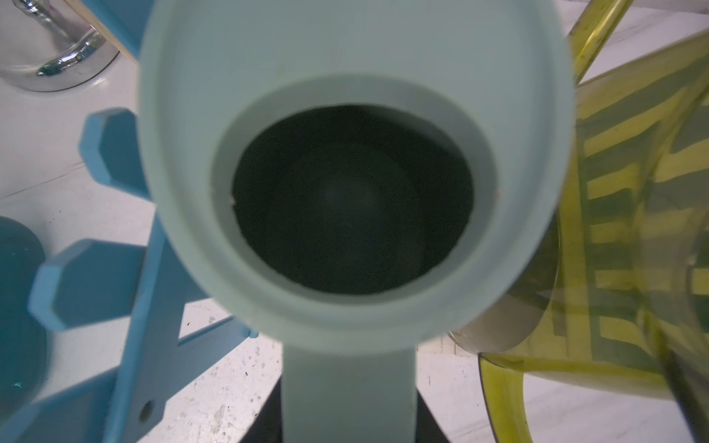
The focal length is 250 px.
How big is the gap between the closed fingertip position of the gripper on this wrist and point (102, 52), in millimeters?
362

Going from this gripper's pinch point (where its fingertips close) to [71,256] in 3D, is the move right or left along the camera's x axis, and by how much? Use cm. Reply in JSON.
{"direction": "left", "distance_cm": 6.9}

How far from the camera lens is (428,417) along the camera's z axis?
0.06m

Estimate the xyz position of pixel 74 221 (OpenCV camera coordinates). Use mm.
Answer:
(-253, 0, 230)

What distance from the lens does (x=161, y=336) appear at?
85 millimetres

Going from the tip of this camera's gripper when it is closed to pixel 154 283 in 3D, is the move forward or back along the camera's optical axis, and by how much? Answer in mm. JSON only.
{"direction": "back", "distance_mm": 17}

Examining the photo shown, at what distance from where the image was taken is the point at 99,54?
0.824 feet

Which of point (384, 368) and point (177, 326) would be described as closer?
point (384, 368)

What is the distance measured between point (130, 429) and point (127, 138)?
3.23 inches

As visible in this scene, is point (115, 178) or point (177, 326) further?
point (177, 326)

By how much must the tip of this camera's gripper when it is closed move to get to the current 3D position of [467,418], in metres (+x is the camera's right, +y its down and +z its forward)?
(0.102, 0.104, 0.113)

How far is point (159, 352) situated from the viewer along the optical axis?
8.5 cm

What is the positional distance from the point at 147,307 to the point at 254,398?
172 mm

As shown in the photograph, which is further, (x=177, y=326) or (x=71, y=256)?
(x=177, y=326)

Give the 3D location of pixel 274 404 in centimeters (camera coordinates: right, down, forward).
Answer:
(-1.9, 4.4, 6.5)

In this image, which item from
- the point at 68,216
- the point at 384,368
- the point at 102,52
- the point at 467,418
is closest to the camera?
the point at 384,368

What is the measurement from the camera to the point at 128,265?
0.07 meters

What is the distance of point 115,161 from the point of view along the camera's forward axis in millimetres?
69

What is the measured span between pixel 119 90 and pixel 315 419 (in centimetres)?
34.5

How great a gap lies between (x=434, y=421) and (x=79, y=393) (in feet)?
0.30

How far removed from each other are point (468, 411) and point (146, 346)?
0.24 meters

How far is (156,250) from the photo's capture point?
0.260ft

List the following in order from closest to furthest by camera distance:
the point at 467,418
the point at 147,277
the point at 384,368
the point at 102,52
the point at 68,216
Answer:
the point at 384,368
the point at 147,277
the point at 467,418
the point at 68,216
the point at 102,52

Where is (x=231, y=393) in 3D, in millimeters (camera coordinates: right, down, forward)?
(-96, 134, 207)

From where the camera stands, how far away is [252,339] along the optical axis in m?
0.21

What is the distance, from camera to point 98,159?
2.60 inches

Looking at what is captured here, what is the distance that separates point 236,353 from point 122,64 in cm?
29.9
